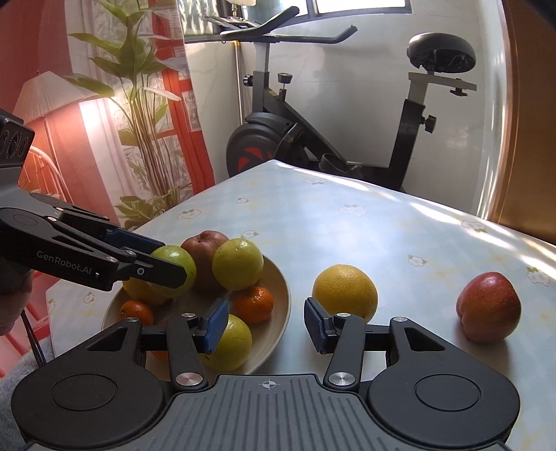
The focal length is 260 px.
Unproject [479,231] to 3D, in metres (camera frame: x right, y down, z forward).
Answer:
(0.314, -0.016, 0.290)

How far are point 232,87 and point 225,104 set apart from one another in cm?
11.2

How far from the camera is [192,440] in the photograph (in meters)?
0.037

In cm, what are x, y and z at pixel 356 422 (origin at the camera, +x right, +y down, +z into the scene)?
(1.8, 3.6, 4.1)

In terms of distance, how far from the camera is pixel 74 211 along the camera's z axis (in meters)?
0.183

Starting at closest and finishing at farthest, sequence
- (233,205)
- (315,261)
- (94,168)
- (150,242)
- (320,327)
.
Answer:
(320,327), (150,242), (315,261), (233,205), (94,168)

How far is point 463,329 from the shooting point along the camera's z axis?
18.3 centimetres

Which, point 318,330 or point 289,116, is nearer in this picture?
point 318,330

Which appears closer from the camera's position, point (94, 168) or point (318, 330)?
point (318, 330)

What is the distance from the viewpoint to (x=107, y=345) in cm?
6.9

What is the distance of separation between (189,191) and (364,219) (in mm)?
664

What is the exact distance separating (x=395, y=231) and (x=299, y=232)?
13.4 centimetres

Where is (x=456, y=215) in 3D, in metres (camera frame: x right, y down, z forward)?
(0.301, -0.043, 0.331)

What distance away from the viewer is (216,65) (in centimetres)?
105.5

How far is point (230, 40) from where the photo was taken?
611mm

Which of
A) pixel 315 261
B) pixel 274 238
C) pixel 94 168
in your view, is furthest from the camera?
pixel 94 168

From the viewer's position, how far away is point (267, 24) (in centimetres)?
50.0

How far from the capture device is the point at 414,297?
23.1 cm

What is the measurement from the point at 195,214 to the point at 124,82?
513 millimetres

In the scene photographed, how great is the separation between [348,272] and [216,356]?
12.2cm

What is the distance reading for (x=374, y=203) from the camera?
394mm

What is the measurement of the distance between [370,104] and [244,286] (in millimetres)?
1005

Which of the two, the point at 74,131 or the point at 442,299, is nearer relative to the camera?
the point at 442,299
